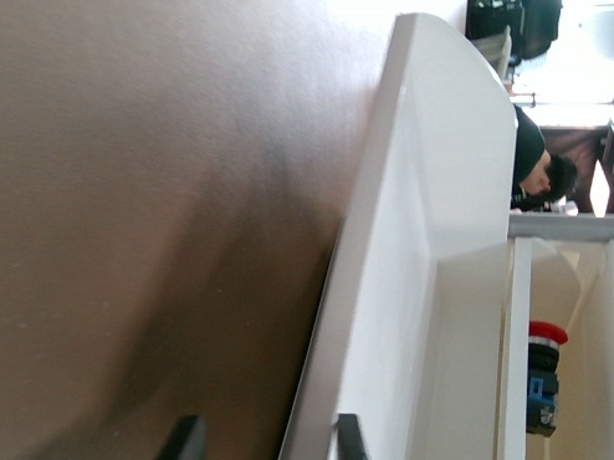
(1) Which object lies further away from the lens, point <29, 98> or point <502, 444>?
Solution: point <502, 444>
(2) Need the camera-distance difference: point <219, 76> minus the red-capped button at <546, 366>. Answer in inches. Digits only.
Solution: -4.4
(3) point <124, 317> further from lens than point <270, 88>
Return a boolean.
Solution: False
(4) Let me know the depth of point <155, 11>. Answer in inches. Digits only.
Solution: 7.3
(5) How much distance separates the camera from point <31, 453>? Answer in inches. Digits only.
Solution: 5.6
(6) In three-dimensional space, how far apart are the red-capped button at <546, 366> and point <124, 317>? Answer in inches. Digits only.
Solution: 11.7
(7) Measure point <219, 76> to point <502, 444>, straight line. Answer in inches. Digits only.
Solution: 10.8
